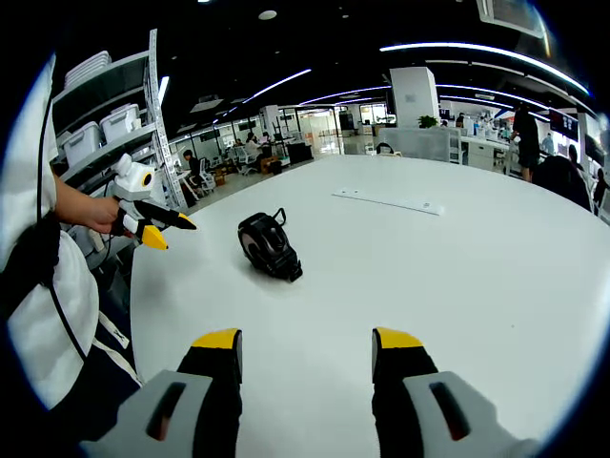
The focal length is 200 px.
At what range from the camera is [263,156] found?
181.86 inches

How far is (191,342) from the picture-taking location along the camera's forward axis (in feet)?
0.660

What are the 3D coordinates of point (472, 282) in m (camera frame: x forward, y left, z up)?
(0.199, -0.219, -0.063)

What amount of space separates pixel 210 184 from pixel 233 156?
4.595 ft

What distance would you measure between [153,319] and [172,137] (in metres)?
6.408

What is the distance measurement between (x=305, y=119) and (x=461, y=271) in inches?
234.53

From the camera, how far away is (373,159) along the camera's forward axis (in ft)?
2.978

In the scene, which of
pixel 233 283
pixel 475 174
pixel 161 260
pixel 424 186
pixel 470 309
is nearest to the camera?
pixel 470 309

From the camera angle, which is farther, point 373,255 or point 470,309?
point 373,255

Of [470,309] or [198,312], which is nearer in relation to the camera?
[470,309]

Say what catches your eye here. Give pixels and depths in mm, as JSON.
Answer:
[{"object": "white power strip", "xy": [386, 200], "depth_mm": 458}]

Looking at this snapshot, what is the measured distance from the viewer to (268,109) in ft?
16.227

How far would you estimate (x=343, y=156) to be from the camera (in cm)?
107.0

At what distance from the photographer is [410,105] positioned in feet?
11.949

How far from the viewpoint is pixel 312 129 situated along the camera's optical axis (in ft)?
17.124

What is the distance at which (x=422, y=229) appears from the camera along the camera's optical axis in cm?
32.9

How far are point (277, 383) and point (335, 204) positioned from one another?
1.343ft

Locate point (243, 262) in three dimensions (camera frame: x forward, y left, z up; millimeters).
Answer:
(343, 116, -48)
